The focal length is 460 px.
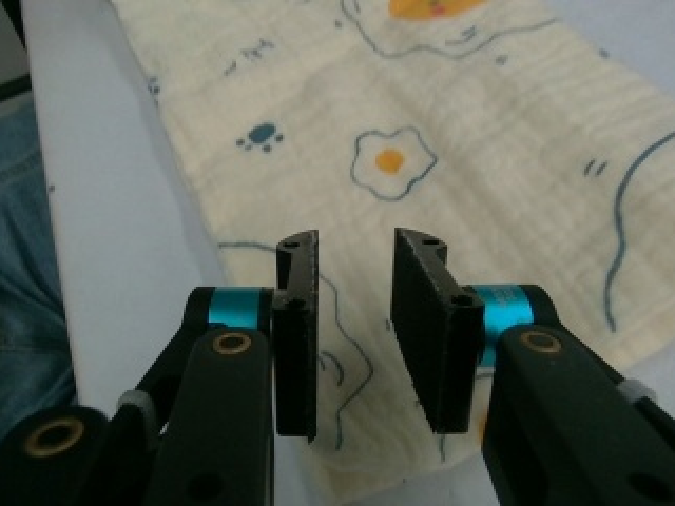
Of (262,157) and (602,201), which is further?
(262,157)

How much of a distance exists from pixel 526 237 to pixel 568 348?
0.245 ft

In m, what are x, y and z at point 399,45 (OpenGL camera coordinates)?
(0.024, 0.082, -0.183)

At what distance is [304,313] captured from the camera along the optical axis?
7.2 cm

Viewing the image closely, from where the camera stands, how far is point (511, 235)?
13.6 cm

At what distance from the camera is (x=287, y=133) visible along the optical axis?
169mm

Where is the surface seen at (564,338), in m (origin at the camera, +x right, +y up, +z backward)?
(0.033, -0.012, -0.069)

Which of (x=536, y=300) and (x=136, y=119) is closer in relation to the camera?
(x=536, y=300)

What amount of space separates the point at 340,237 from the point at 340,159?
3.2cm

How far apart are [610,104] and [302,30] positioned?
0.401ft

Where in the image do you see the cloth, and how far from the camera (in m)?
(496, 135), 0.154 m

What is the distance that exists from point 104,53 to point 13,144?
145mm

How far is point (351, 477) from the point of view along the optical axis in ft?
0.365

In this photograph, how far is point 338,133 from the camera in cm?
16.5

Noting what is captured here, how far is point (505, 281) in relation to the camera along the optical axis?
0.426 ft

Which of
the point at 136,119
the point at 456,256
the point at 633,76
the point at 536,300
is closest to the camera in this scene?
the point at 536,300

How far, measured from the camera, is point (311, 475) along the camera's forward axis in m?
0.113

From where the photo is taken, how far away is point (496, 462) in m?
0.067
